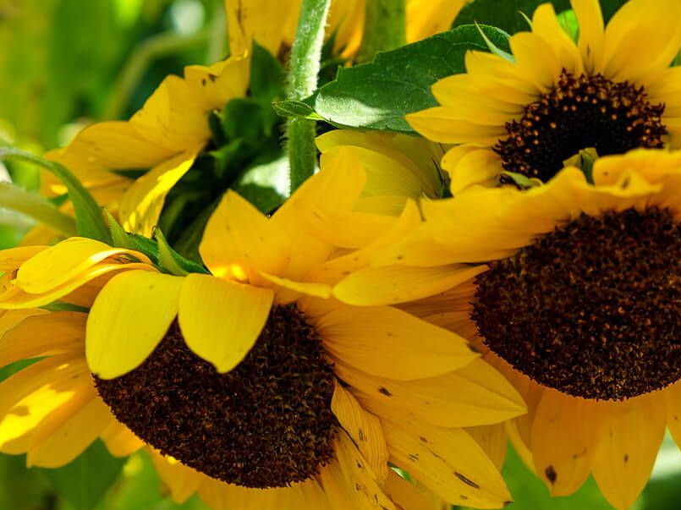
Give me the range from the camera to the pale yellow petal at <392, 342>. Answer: 53.4 cm
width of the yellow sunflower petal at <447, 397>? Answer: 1.9 cm
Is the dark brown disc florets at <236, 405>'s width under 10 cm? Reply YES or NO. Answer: YES
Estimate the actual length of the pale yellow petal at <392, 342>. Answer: 5.6 cm
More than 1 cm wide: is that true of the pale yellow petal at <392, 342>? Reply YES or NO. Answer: YES
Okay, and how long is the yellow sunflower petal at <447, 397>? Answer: 6.1 cm
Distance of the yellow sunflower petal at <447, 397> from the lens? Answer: 54.0 cm
